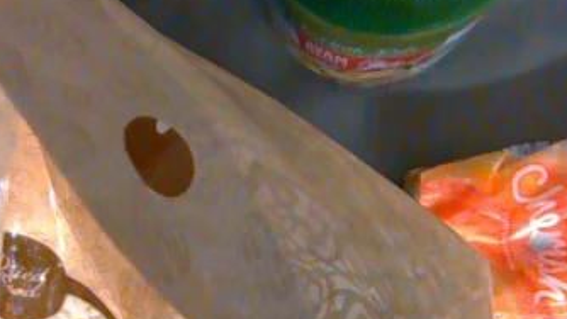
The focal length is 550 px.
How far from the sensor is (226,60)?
0.626 feet

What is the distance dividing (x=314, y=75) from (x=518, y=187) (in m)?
0.073

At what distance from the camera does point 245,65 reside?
0.191 m

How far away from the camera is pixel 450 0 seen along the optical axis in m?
0.113

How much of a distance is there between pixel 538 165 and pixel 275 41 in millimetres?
91

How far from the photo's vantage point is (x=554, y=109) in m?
0.185

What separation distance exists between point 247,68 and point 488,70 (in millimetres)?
79

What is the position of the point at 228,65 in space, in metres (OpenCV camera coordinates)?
(-0.019, -0.032, 0.191)

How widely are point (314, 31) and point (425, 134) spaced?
2.64 inches

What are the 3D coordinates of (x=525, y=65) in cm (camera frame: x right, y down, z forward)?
(7.8, -3.0, 18.7)

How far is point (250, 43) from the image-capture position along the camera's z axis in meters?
0.191

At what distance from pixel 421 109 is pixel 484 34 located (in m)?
0.031

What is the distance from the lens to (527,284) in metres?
0.155

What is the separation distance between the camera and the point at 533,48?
0.187 metres

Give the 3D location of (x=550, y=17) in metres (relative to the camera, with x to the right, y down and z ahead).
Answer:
(0.085, -0.045, 0.187)

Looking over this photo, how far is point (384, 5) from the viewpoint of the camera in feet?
0.377

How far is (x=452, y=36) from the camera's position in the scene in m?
0.138

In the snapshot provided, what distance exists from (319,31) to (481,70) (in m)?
0.077
